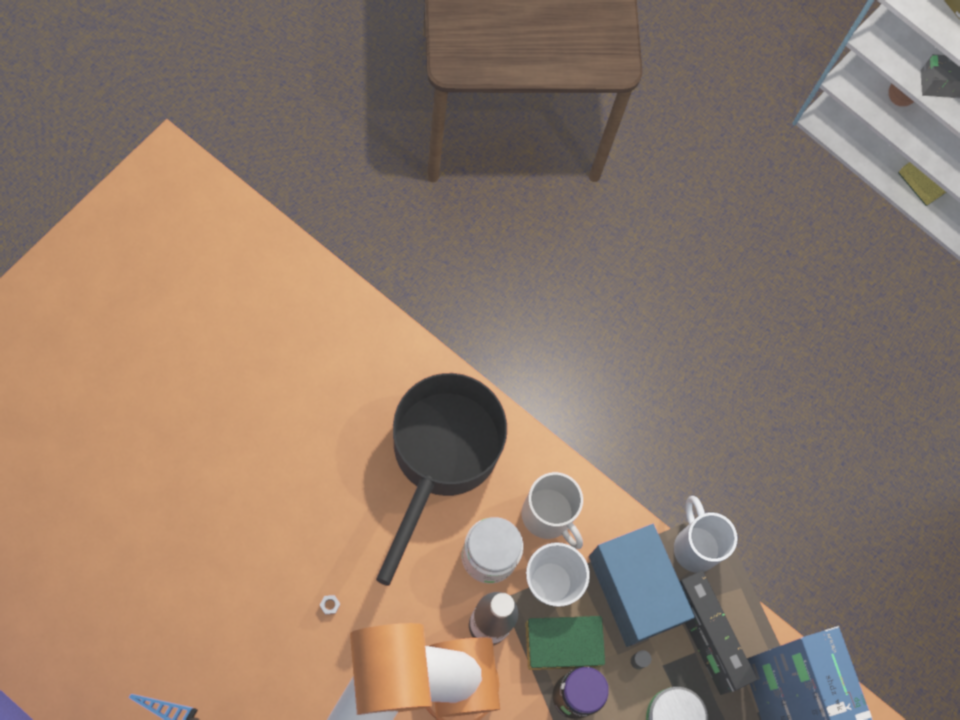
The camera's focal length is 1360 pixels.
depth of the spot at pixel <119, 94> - 318 centimeters
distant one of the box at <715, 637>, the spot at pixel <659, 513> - The spot at pixel <659, 513>
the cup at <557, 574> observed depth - 205 centimeters
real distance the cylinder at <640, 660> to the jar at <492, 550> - 27 centimeters
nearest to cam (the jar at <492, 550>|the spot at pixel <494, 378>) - The jar at <492, 550>
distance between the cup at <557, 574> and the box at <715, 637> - 25 centimeters
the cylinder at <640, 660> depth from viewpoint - 198 centimeters
